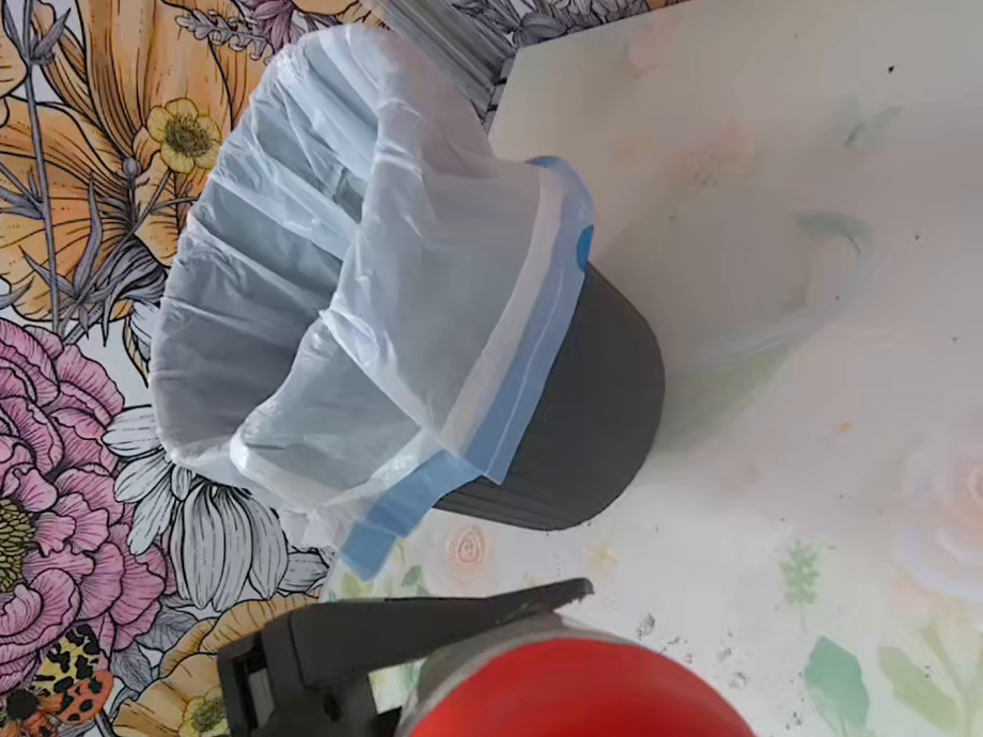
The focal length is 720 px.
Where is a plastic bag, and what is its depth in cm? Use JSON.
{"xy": [378, 273], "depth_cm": 29.7}
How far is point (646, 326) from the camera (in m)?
0.52
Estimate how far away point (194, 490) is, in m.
0.69
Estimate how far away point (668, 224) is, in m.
0.55
